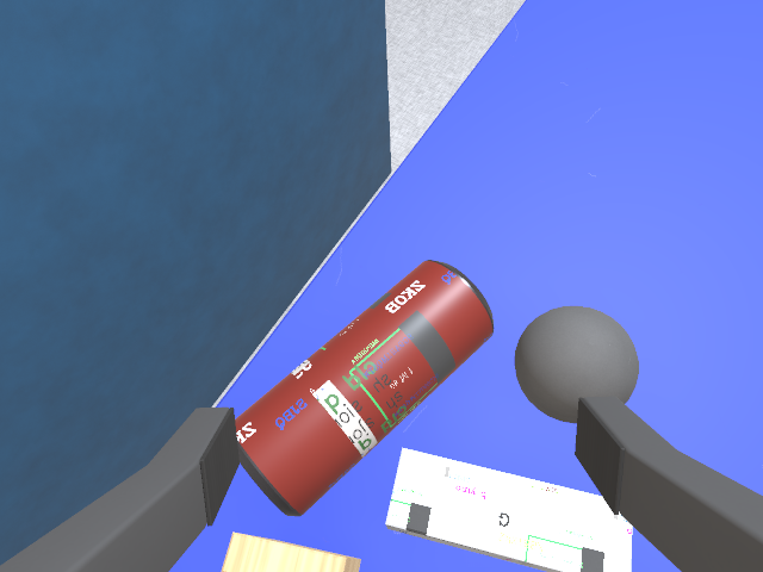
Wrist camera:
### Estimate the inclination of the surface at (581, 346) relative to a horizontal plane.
roughly 10°

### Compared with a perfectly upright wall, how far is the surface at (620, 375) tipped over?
roughly 50°

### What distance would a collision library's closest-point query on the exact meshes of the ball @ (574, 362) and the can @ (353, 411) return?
roughly 0.013 meters

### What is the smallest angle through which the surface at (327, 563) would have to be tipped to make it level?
roughly 1°

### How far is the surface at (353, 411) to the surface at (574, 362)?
roughly 0.099 meters

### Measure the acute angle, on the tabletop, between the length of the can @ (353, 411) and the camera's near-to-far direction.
roughly 52°

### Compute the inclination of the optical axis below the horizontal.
roughly 62°

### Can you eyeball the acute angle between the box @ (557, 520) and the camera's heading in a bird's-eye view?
roughly 72°

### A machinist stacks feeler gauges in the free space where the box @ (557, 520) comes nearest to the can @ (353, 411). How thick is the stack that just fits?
roughly 0.011 meters

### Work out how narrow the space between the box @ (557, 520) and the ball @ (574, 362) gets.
roughly 0.031 meters

